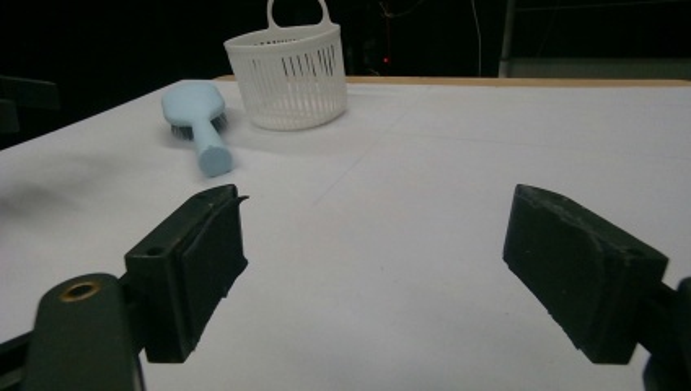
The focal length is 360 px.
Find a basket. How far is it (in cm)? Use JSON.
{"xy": [286, 59], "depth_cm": 34.6}
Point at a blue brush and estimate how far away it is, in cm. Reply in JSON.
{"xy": [193, 101], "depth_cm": 41.3}
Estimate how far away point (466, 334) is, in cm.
16.1
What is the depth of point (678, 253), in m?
0.18
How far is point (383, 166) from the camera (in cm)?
30.1
